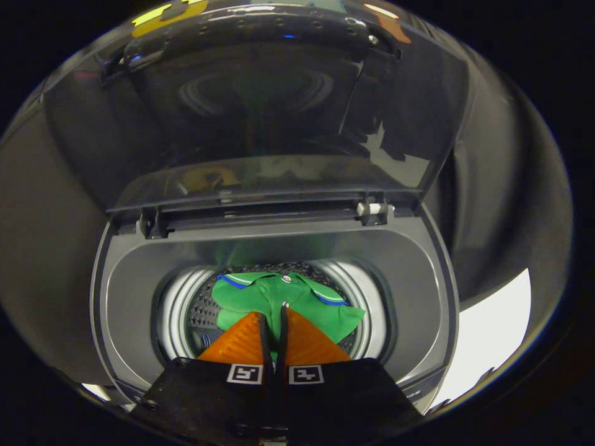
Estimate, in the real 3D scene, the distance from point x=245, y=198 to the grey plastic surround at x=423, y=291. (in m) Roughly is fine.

0.21 m.

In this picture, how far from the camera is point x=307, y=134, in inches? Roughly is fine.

5 in.

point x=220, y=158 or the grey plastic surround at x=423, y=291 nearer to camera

Point x=220, y=158.

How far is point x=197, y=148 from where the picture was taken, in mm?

130 mm.

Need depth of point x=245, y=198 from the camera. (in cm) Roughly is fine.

18 cm.

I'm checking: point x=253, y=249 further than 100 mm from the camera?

Yes.

